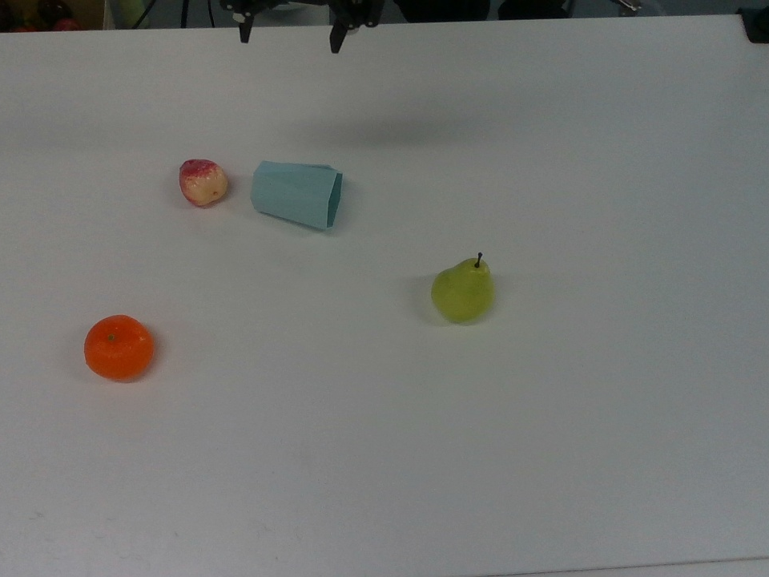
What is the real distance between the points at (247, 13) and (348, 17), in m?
0.095
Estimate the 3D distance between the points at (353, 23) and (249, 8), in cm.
10.1
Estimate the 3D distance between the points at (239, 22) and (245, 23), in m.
0.007
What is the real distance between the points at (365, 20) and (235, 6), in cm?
12.5
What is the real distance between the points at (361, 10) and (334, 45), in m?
0.045
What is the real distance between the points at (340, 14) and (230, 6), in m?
0.102
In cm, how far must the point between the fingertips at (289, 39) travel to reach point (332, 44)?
4.3
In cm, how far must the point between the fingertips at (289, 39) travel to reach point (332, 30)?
4.5
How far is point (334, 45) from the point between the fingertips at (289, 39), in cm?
4.6
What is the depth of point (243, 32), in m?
0.693
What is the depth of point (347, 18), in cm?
68.1
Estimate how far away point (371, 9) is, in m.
0.672
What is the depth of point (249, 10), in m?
0.659
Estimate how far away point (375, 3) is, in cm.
66.7
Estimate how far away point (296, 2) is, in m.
0.656
